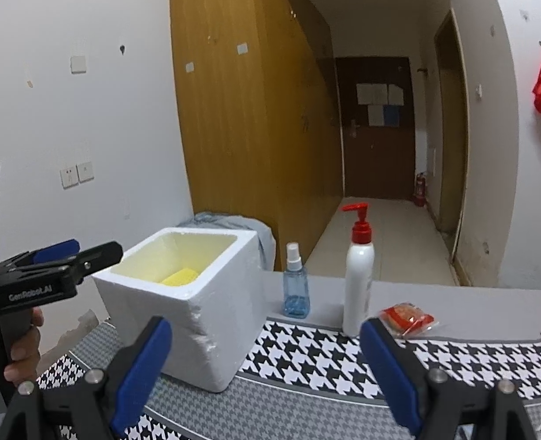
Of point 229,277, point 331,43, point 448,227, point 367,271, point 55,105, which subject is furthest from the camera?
point 331,43

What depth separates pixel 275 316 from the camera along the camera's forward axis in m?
0.442

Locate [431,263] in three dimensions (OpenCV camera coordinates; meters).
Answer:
(1.323, 0.327, 1.903)

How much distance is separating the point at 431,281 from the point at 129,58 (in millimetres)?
2408

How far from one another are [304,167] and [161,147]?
105.6cm

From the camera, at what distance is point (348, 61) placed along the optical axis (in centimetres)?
319.4

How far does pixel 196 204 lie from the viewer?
68.43 inches

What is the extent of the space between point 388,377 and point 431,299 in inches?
17.42

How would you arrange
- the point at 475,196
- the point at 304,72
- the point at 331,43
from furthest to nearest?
the point at 331,43 → the point at 304,72 → the point at 475,196

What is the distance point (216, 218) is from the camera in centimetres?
163.2

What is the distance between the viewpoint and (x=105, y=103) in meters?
1.051

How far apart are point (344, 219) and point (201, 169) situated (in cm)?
191.5

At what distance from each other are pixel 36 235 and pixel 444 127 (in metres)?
3.119

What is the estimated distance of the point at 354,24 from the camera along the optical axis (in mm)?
2936

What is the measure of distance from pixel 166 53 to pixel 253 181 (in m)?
1.009

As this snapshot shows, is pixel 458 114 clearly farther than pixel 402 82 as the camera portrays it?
No

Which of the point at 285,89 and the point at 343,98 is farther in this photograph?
the point at 343,98

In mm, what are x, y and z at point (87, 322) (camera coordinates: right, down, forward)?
(-867, 462, 993)

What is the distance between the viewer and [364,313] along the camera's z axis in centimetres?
35.9

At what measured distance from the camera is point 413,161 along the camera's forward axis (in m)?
3.304

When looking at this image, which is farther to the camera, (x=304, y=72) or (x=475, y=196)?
(x=304, y=72)

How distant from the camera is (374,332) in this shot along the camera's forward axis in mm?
96

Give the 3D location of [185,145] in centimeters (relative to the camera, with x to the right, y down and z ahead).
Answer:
(-53.1, -48.1, 160.8)
